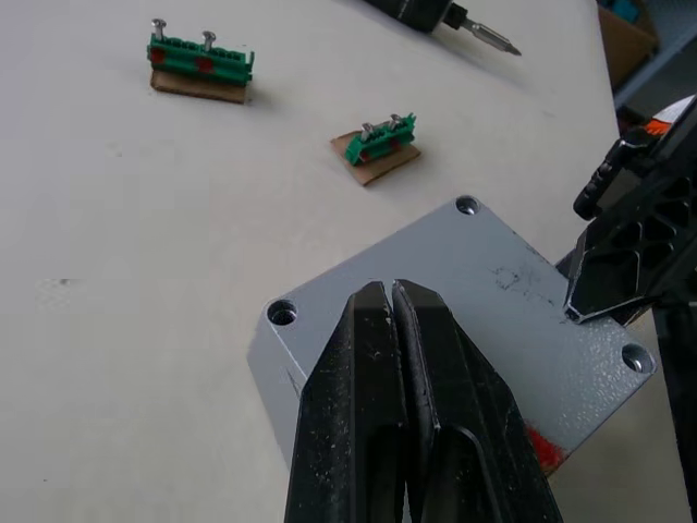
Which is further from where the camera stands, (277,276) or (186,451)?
(277,276)

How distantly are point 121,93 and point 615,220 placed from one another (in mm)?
211

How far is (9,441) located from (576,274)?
6.72 inches

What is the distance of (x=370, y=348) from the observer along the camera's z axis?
0.228 ft

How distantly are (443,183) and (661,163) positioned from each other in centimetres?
12.6

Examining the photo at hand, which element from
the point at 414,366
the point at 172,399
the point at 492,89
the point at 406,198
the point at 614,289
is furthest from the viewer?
the point at 492,89

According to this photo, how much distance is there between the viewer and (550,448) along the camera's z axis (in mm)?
98

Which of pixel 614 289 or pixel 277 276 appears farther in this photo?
pixel 277 276

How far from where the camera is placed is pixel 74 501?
0.12 m

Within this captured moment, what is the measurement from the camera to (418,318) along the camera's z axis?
0.249 ft

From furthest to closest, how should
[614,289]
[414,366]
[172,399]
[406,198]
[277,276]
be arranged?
[406,198], [277,276], [172,399], [614,289], [414,366]

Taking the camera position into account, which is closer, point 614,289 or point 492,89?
point 614,289

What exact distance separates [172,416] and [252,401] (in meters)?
0.03

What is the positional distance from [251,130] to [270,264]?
0.08 metres

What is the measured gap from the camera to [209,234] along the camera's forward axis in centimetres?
17.9

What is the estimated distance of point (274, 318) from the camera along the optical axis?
0.12m

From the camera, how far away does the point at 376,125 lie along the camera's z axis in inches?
9.13

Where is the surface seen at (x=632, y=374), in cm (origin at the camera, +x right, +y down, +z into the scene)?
(7.5, 3.0, 11.2)

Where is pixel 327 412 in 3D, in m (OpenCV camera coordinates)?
(-0.003, 0.022, 0.061)

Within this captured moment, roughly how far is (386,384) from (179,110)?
189 mm

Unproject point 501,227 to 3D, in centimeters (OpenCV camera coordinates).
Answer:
(5.1, -1.1, 14.4)

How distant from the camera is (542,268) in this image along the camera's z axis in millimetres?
132

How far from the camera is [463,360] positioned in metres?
0.07
